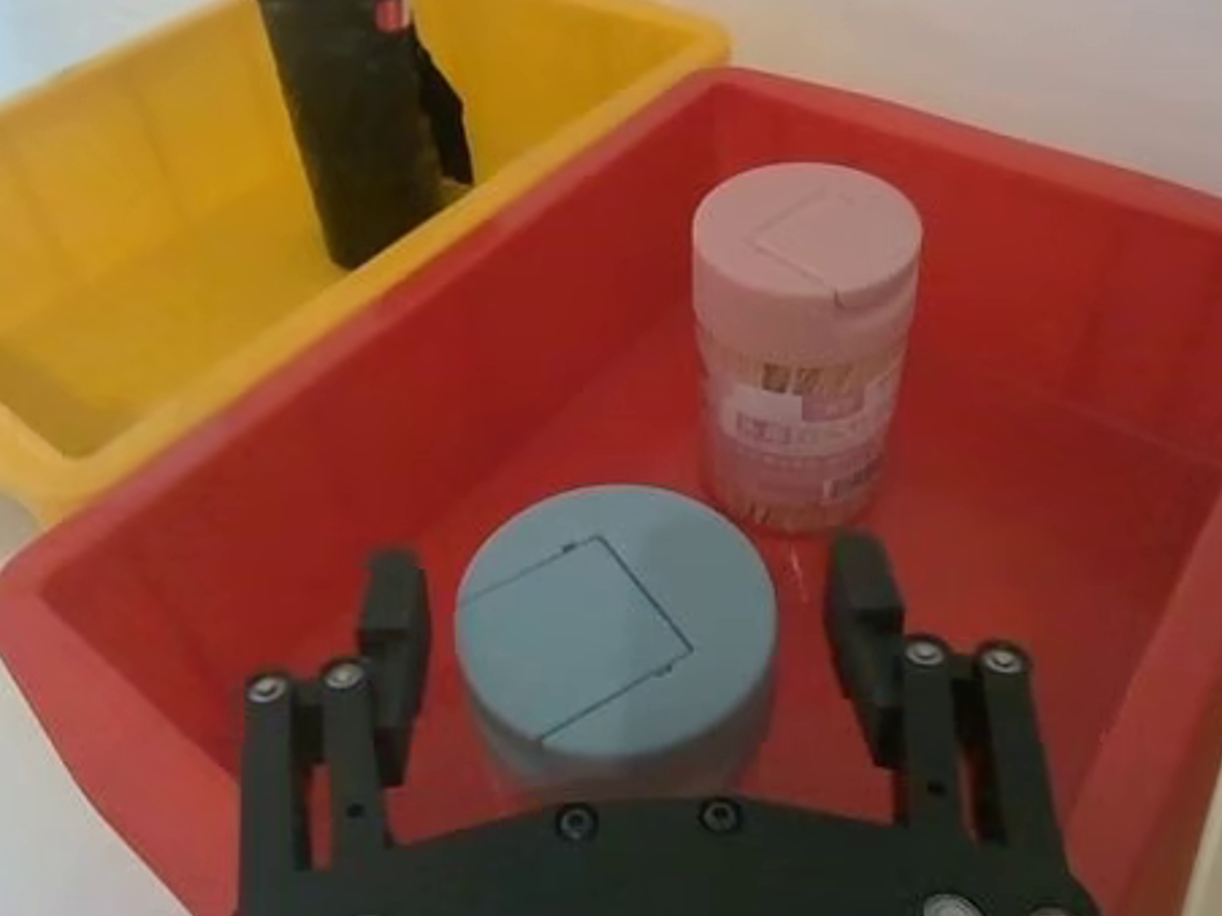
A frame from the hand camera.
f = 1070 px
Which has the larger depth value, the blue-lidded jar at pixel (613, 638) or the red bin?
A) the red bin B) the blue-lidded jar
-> A
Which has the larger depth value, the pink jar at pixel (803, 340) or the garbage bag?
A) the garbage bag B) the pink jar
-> A
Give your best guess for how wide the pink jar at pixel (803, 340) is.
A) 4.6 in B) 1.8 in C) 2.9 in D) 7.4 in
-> B
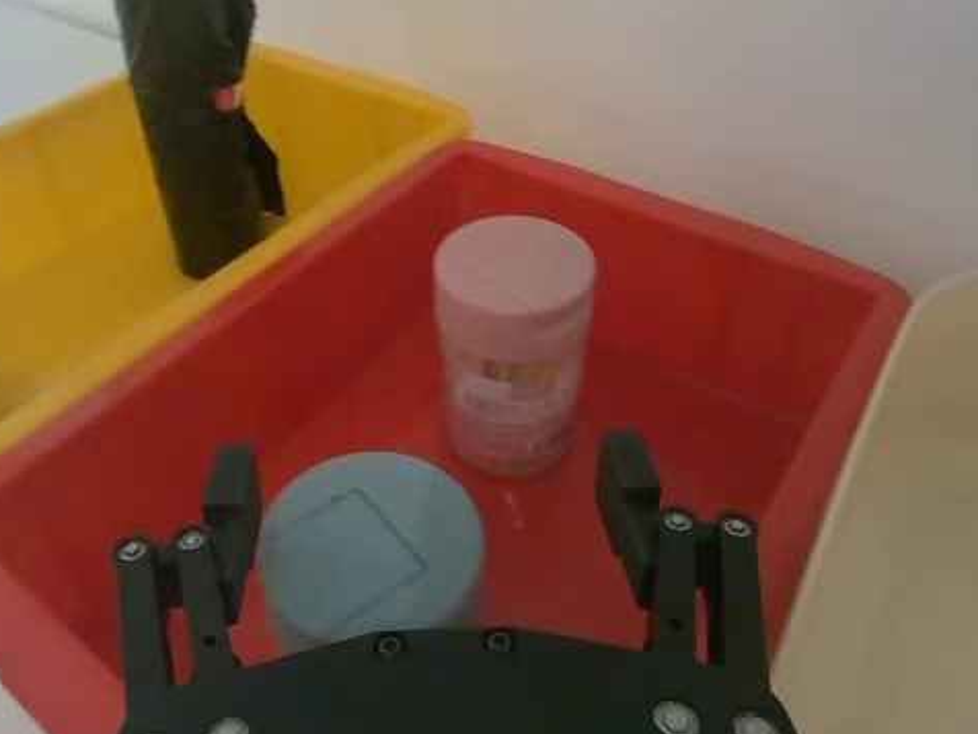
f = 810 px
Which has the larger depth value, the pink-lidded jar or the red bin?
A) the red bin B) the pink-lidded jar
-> A
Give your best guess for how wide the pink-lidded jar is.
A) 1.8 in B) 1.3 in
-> A
